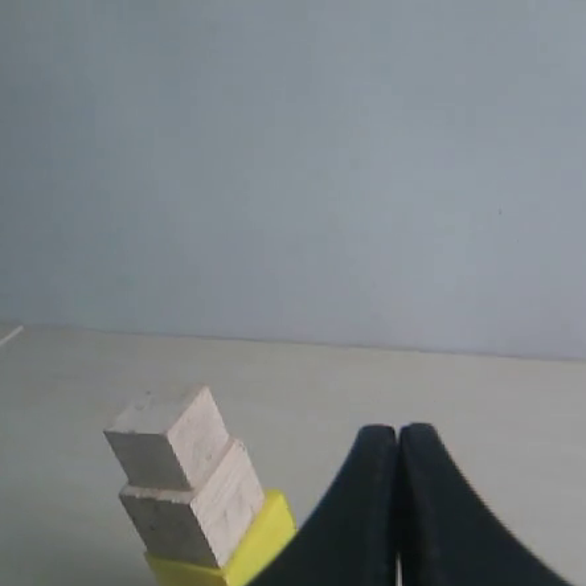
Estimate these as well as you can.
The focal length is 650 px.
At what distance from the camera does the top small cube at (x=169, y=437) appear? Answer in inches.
It's about 12 inches away.
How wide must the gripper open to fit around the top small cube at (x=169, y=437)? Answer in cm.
That'd be about 5 centimetres.
